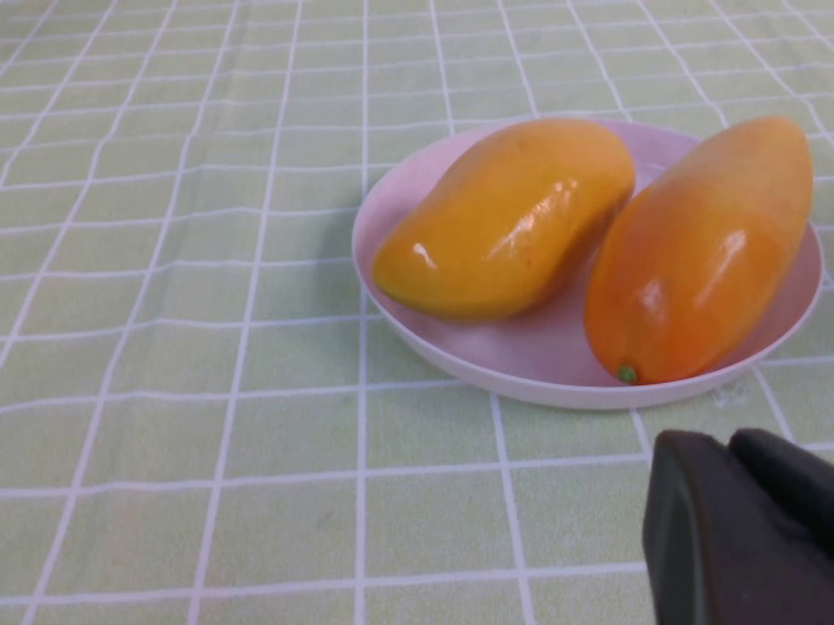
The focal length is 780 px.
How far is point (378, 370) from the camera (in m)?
0.29
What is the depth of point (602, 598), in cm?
22.1
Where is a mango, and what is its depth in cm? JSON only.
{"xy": [525, 205], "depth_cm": 27.8}
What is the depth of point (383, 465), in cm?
25.9
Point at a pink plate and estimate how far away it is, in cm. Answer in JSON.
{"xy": [534, 357], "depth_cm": 29.0}
